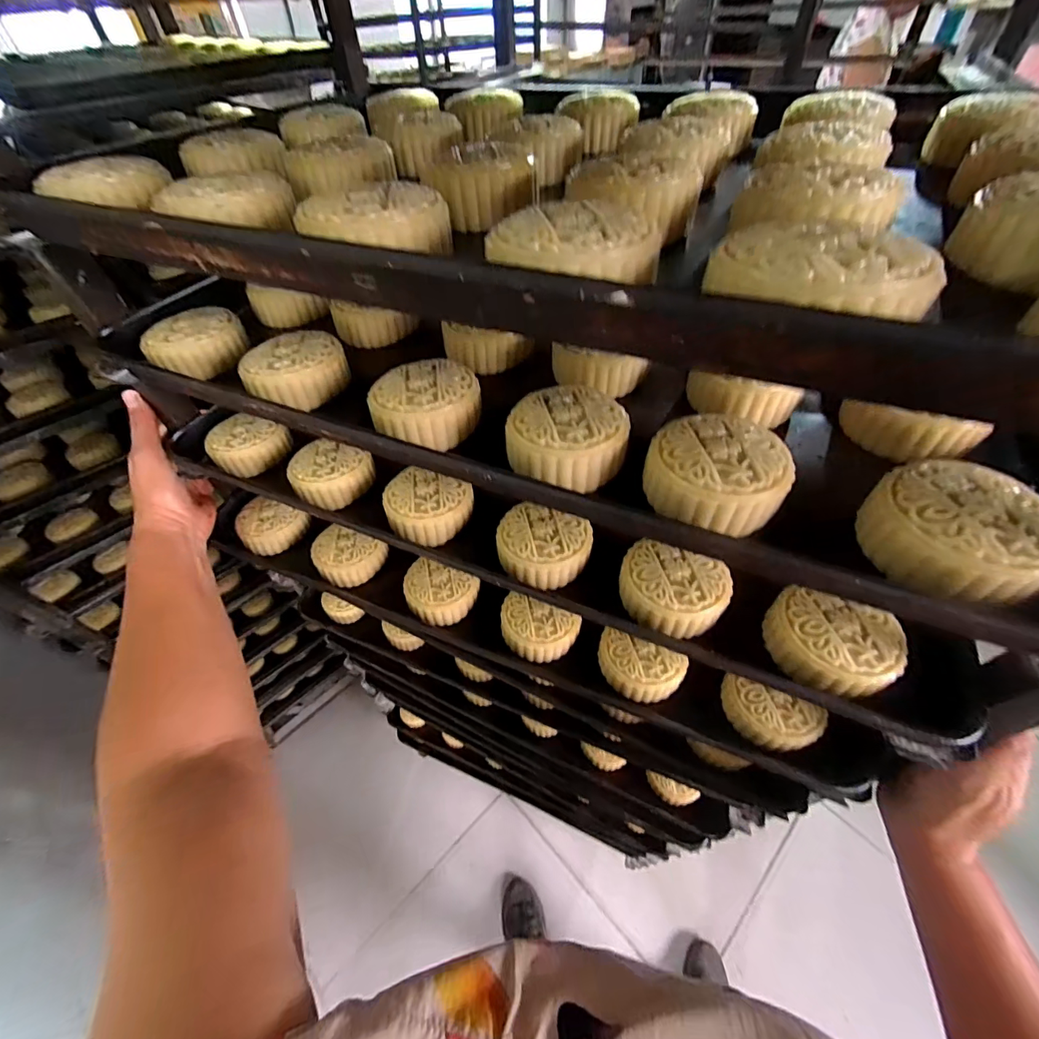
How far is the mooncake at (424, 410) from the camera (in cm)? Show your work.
Endpoints: (367, 405), (481, 405)
True size ≈ 7.1 cm
Size in the image = 481 - 367 = 114 px
Focal length ≈ 450 px
Depth = focal length * true size / size in the image = 450 * 7.1 / 114 = 28.0 cm
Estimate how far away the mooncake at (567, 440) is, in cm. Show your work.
Endpoints: (504, 433), (630, 433)
True size ≈ 7.0 cm
Size in the image = 630 - 504 = 126 px
Depth = focal length * true size / size in the image = 450 * 7.0 / 126 = 25.0 cm
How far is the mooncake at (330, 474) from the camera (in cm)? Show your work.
Endpoints: (286, 474), (375, 474)
True size ≈ 7.4 cm
Size in the image = 375 - 286 = 89 px
Depth = focal length * true size / size in the image = 450 * 7.4 / 89 = 37.4 cm
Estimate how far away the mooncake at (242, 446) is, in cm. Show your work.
Endpoints: (204, 444), (292, 444)
True size ≈ 8.0 cm
Size in the image = 292 - 204 = 88 px
Depth = focal length * true size / size in the image = 450 * 8.0 / 88 = 40.9 cm
